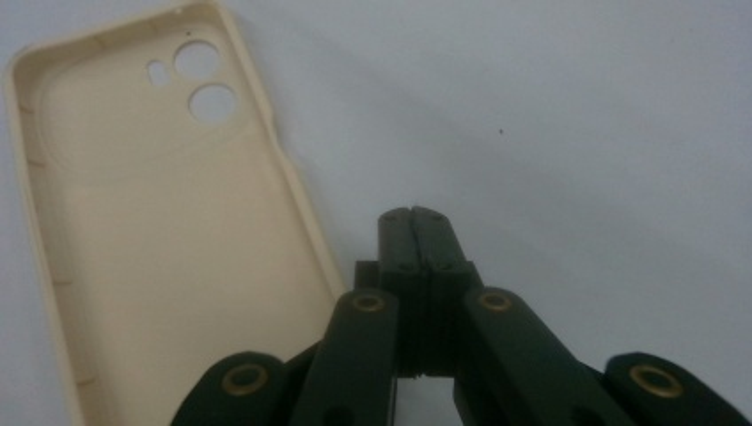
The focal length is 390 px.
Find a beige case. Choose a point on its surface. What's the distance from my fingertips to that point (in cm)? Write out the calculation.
Where the fingertips would meet: pixel (405, 235), depth ≈ 11.2 cm
Beige case: pixel (188, 274), depth ≈ 12.4 cm
Forward = object depth − fingertip depth = 12.4 − 11.2 = 1.2 cm
Right of the fingertips ≈ -6.9 cm
Down from the fingertips ≈ 1.3 cm
Straight-line distance = √(forward² + right² + down²) = √(1.2² + (-6.9)² + 1.3²) = 7.1 cm
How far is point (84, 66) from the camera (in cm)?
14.6
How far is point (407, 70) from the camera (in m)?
0.153
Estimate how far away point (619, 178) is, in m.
0.142
